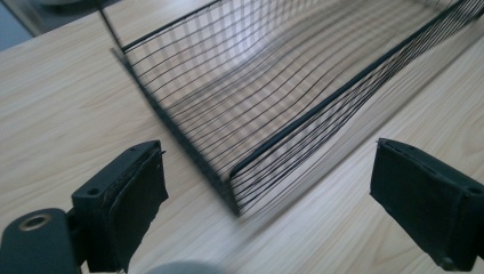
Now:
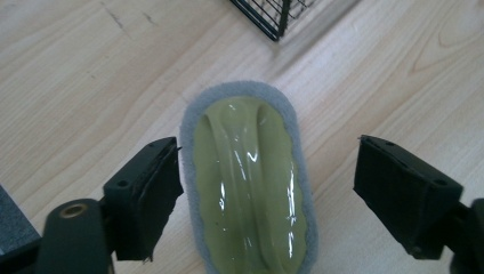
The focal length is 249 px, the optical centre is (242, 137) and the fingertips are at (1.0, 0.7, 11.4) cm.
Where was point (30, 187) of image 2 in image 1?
out of view
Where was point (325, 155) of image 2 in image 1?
out of view
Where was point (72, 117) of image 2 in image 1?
out of view
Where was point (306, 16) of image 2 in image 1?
[270, 191]
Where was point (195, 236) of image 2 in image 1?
out of view
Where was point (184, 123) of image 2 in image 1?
out of view
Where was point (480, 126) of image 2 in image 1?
out of view
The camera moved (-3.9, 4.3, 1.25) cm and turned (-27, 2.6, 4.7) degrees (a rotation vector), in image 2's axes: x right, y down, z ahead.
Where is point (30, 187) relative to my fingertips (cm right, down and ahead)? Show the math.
Same point in image 1: out of view, so can't triangulate
Depth ~ 18.5 cm
Right of the camera ~ -16.0 cm
Down from the camera ~ 3.8 cm
Offset = (right, down, depth) - fingertips = (-16.0, 3.8, 18.5) - (1.0, 0.7, 11.4) = (-17.0, 3.1, 7.1) cm
Between the fingers? no
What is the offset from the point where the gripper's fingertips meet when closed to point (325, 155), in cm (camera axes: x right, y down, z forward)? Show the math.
Same point in image 1: out of view, so can't triangulate
Depth ~ 17.7 cm
Right of the camera = (x - centre x) * depth / focal length = (325 - 242) * 17.7 / 249 = 5.9 cm
Down from the camera = (y - centre y) * depth / focal length = (155 - 137) * 17.7 / 249 = 1.3 cm
Offset = (right, down, depth) - fingertips = (5.9, 1.3, 17.7) - (1.0, 0.7, 11.4) = (4.9, 0.6, 6.3) cm
Between the fingers? no
